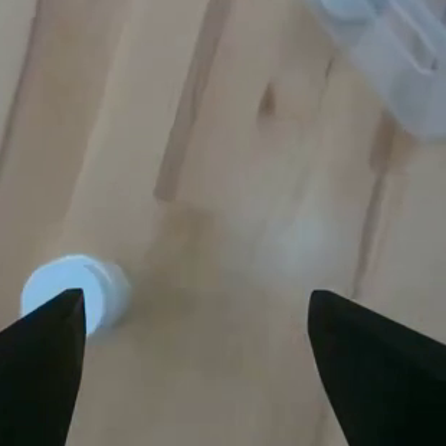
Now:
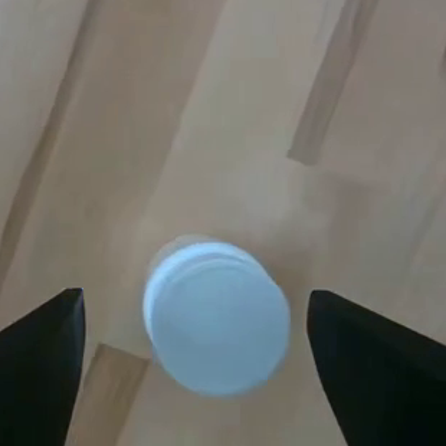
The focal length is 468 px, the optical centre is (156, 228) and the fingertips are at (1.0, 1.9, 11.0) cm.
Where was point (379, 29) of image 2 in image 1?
[210, 102]
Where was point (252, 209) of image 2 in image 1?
[128, 236]
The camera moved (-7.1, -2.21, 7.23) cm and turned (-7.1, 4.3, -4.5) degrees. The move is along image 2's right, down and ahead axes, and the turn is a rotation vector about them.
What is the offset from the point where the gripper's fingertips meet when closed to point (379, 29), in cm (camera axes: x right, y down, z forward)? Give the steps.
In image 1: (210, 102)
Lens distortion: small
Corrected for the turn = (210, 102) rotated by (7.1, -4.3, 4.5) degrees = (189, 42)
Disparity in x = 189 - 379 = -190 px
Pixels from centre = 189 - 156 = 33 px
Depth = (focal length * move right - pixels from centre * move ahead) / disparity = (468 * (-7.1) - 33 * 7.23) / (-190) = (-3322.8 - 238.59) / (-190) = -3561.39 / (-190) = 18.7 cm
Right of the camera ~ 9.0 cm
Down from the camera ~ -8.1 cm
From the fingertips = (right, down, depth) - fingertips = (9.0, -8.1, 18.7) - (1.0, 1.9, 11.0) = (8.0, -10.0, 7.7) cm
Between the fingers? no
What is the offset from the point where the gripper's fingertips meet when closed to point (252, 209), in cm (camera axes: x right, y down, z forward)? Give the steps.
In image 1: (128, 236)
Lens distortion: small
Corrected for the turn = (128, 236) rotated by (7.1, -4.3, 4.5) degrees = (94, 174)
Disparity in x = 94 - 252 = -158 px
Pixels from centre = 94 - 156 = -62 px
Depth = (focal length * move right - pixels from centre * move ahead) / disparity = (468 * (-7.1) - (-62) * 7.23) / (-158) = (-3322.8 - (-448.26)) / (-158) = -2874.54 / (-158) = 18.2 cm
Right of the camera = (x - centre x) * depth / focal length = (252 - 156) * 18.2 / 468 = 3.7 cm
Down from the camera = (y - centre y) * depth / focal length = (209 - 228) * 18.2 / 468 = -0.7 cm
From the fingertips = (right, down, depth) - fingertips = (3.7, -0.7, 18.2) - (1.0, 1.9, 11.0) = (2.7, -2.6, 7.2) cm
Between the fingers? no
